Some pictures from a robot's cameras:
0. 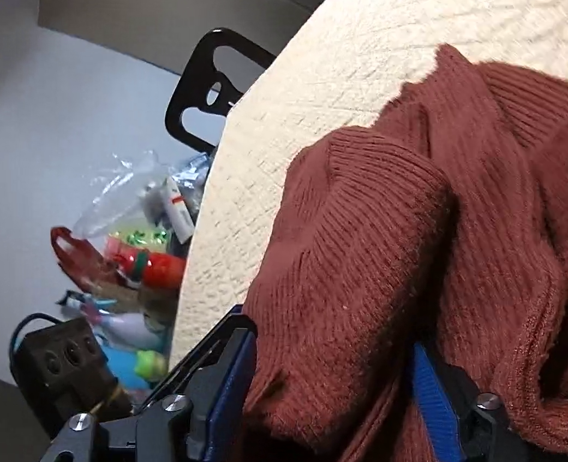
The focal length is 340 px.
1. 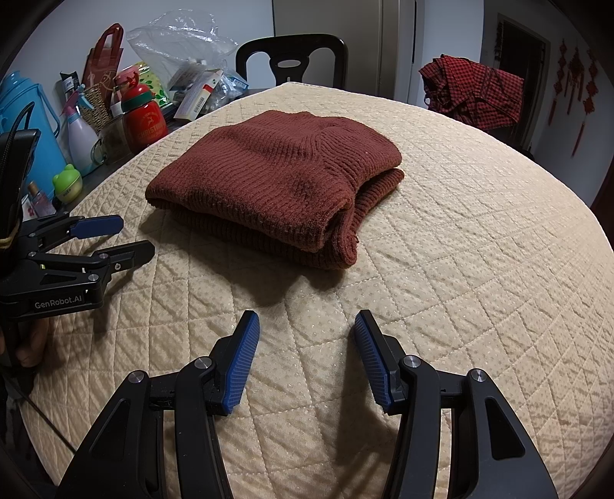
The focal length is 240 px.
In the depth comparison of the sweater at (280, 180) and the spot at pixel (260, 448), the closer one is the spot at pixel (260, 448).
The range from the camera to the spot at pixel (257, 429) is 3.5 in.
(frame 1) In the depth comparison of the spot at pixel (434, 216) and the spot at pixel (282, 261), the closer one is the spot at pixel (282, 261).
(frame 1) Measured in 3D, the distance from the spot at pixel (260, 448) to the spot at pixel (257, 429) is 0.4 in.
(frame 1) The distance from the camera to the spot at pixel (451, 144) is 10.7 in.
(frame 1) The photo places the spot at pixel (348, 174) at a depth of 5.3 in.
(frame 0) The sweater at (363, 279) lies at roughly 4.3 in from the camera.
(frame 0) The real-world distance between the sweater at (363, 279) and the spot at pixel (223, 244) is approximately 14.1 in.
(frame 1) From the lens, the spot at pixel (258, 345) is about 4.5 in away.
